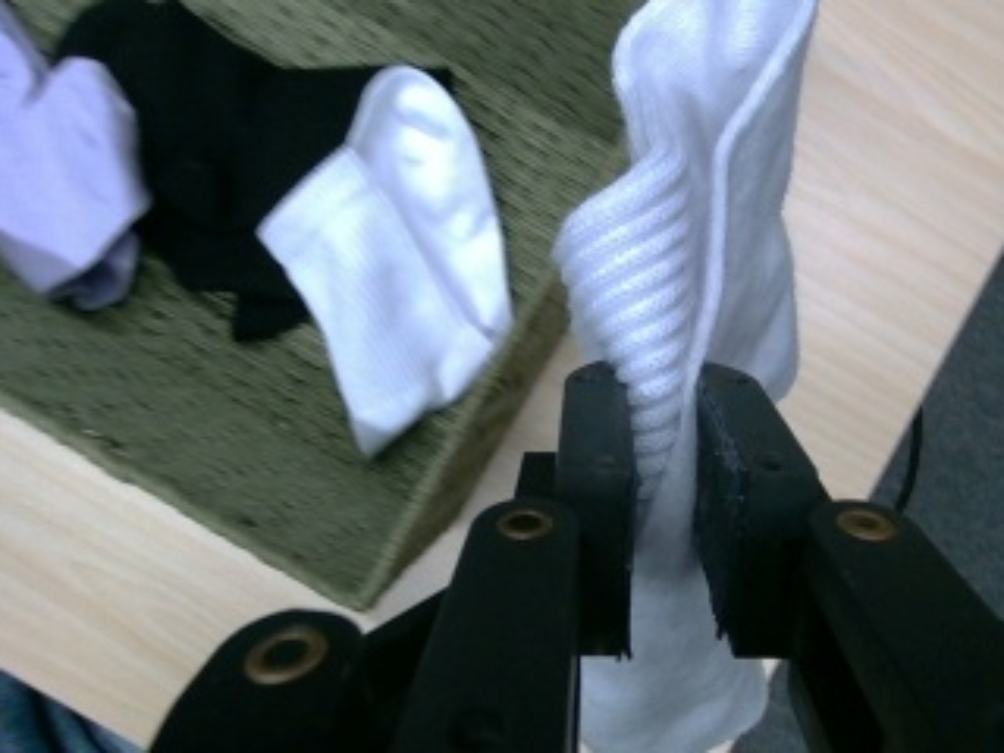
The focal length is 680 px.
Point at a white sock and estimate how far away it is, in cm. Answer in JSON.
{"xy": [381, 236], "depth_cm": 31.0}
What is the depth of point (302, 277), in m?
0.322
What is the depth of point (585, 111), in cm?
34.3
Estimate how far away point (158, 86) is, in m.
0.325
